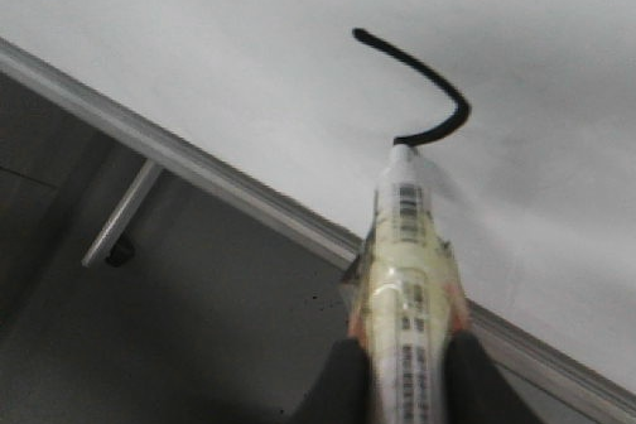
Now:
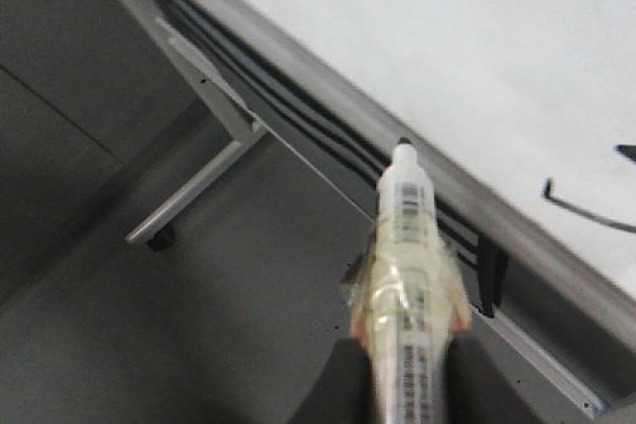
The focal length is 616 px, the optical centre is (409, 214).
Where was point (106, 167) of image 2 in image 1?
[40, 197]
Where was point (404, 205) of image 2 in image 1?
moved
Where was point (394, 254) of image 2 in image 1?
moved
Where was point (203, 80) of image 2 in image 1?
hidden
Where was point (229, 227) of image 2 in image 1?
[184, 225]
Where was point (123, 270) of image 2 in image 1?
[92, 293]
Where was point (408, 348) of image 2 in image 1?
moved
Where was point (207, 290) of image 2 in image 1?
[180, 293]
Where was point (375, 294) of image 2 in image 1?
moved
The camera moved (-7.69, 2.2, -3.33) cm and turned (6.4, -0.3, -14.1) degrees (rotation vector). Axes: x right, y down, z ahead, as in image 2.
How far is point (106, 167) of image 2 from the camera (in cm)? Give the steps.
In image 1: (40, 197)
Lens distortion: small
With the camera's turn undone = (40, 197) rotated by (-6.4, 0.3, 14.1) degrees = (53, 177)
Shift in x = 53 − 106 = -53 px
Pixels from centre = 53 − 409 = -356 px
Depth = (focal length × move right − pixels from centre × move ahead) / shift = (616 × (-7.69) − (-356) × (-3.33)) / (-53) = (-4737.04 − 1185.48) / (-53) = -5922.52 / (-53) = 111.7 cm
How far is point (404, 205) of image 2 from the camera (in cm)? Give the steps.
In image 1: it moved, so can't triangulate
Depth by eye ≈ 13.7 cm
